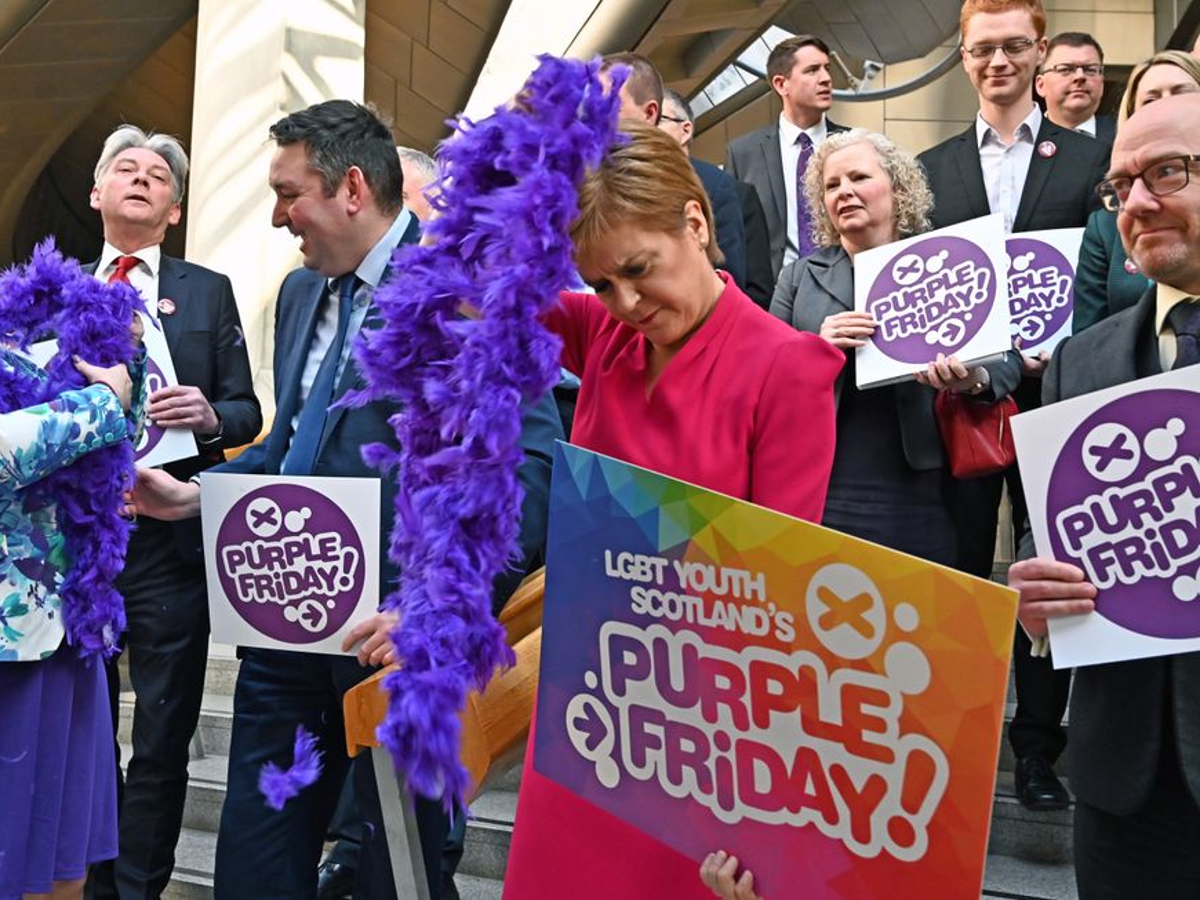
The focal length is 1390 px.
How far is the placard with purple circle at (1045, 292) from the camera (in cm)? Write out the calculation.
Endpoints: (1039, 230), (1047, 355)
Real span ≈ 33.9 cm
Span in the image = √((1047 - 1039)² + (355 - 230)²) = 125 px
Distance from the camera = focal length × real span / span in the image = 1390 × 33.9 / 125 = 377.0 cm
